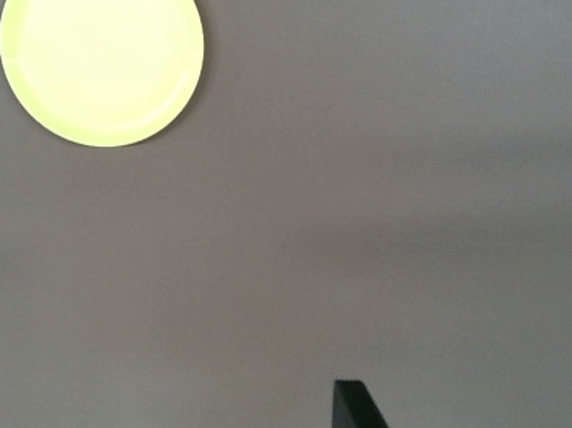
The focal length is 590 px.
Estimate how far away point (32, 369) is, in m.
0.636
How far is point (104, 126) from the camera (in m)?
0.564
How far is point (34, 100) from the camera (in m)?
0.555
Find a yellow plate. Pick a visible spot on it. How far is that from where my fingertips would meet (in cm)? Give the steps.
Where the fingertips would meet: at (165, 395), depth ≈ 16.4 cm
Yellow plate: at (100, 23), depth ≈ 54.2 cm
Ahead = object depth - fingertip depth = 54.2 - 16.4 = 37.8 cm
Right of the fingertips ≈ -8.4 cm
Down from the fingertips ≈ -20.3 cm
Total distance = √(ahead² + right² + down²) = √(37.8² + (-8.4)² + (-20.3)²) = 43.7 cm
